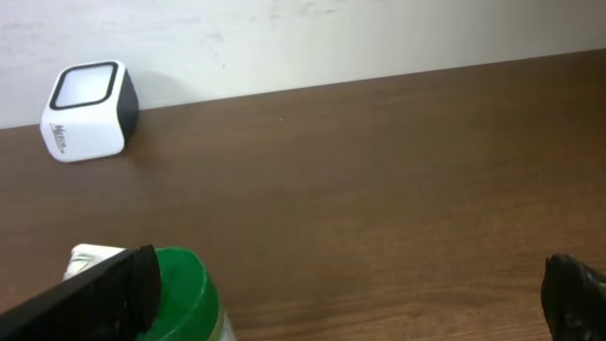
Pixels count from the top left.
Q1. How far are the fingers' ends from the green-lidded jar seen at [190, 327] (inches)?
A1. 5.2

